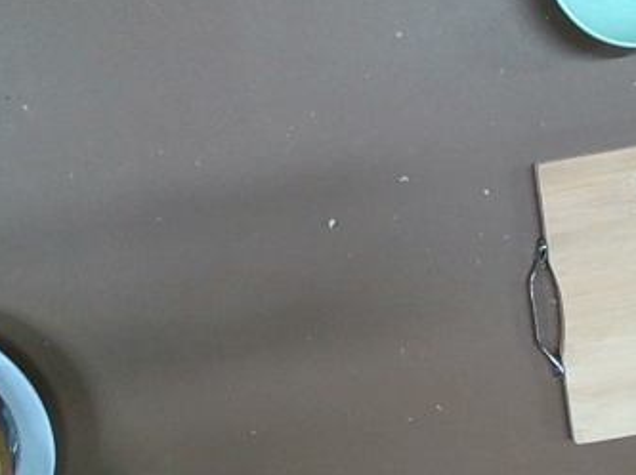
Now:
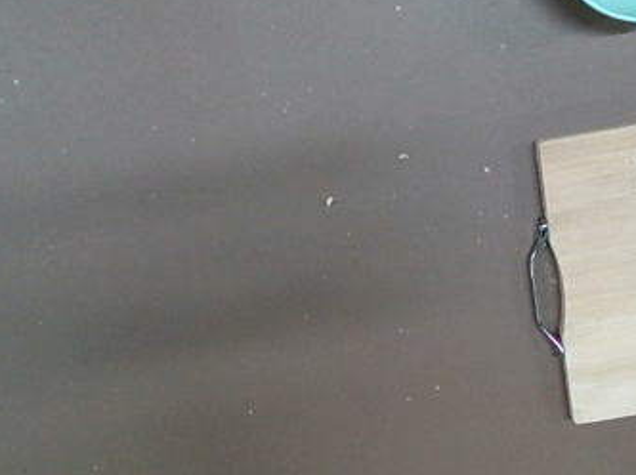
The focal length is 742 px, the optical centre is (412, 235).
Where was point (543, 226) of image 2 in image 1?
[542, 247]
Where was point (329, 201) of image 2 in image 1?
[331, 223]
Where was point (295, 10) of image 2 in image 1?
[298, 37]
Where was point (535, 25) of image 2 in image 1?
[533, 51]
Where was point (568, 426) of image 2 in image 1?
[569, 446]
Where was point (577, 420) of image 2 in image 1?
[578, 440]
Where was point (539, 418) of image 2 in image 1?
[540, 438]
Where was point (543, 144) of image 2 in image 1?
[542, 166]
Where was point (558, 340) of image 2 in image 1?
[559, 360]
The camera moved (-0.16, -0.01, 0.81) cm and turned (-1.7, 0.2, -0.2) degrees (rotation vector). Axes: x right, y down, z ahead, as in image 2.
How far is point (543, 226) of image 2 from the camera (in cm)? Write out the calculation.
Match in image 1: (542, 247)
Lens distortion: small
Without the rotation = (542, 247) rotated by (1.7, -0.2, 0.2) degrees = (539, 225)
Shift in x = 539 − 543 = -4 px, too small to triangulate
Depth ≈ 57.0 cm
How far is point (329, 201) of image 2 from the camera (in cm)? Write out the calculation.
Match in image 1: (331, 223)
Lens distortion: small
Without the rotation = (331, 223) rotated by (1.7, -0.2, 0.2) degrees = (328, 201)
Shift in x = 328 − 329 = -1 px, too small to triangulate
Depth ≈ 57.2 cm
